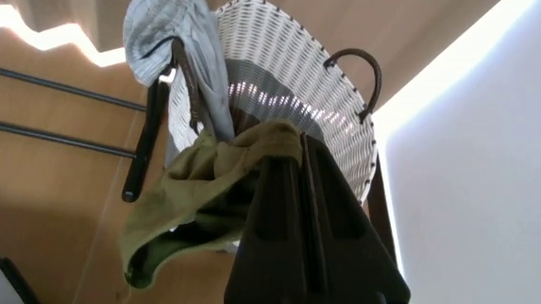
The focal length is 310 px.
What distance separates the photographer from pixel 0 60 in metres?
0.757

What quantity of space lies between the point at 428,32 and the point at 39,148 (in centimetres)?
101.7

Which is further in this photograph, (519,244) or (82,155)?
(82,155)

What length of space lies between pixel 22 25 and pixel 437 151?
1166mm

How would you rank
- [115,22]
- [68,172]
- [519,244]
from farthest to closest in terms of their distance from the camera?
[115,22], [68,172], [519,244]

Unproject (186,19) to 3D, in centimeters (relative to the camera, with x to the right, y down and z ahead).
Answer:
(-10.5, -16.7, 39.1)

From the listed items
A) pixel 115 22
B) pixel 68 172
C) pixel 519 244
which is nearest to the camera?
pixel 519 244

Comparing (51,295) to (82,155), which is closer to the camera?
(51,295)

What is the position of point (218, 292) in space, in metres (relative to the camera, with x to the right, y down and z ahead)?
(-0.119, 0.326, 0.709)

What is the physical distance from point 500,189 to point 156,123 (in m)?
0.826

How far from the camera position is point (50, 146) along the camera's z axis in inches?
28.34

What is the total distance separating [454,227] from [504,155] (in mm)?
198

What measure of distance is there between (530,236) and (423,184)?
0.280 m

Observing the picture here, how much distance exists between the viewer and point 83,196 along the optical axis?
69.9 cm

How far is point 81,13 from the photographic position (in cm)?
84.5

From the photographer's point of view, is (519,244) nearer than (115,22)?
Yes

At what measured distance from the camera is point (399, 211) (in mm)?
888

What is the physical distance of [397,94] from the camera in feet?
3.286

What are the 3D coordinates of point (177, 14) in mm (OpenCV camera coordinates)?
(-114, -170, 383)

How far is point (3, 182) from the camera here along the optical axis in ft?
2.148

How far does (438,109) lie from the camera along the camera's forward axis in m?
0.841

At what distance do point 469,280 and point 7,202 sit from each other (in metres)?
1.008

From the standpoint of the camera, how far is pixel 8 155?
682 millimetres
